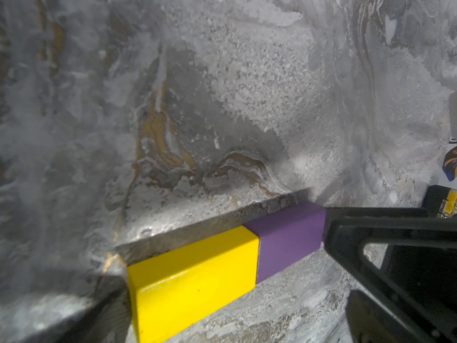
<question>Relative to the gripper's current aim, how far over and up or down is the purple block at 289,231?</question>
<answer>right by 2.9 cm / up by 0.2 cm</answer>
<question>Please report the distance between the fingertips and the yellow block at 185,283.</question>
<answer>2.3 cm</answer>
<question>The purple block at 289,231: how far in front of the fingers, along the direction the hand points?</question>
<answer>4.1 cm</answer>
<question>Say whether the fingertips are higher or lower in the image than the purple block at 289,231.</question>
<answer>lower</answer>
